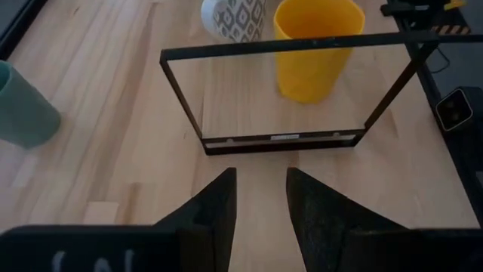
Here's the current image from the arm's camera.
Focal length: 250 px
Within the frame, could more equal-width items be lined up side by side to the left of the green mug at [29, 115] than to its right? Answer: no
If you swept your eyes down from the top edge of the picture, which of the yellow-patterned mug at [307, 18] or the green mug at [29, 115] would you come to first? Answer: the yellow-patterned mug
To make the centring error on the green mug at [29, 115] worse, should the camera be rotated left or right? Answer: right
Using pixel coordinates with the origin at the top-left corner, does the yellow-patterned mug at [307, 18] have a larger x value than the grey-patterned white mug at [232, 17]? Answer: yes
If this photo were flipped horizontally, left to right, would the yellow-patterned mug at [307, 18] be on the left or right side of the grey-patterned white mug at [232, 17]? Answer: left
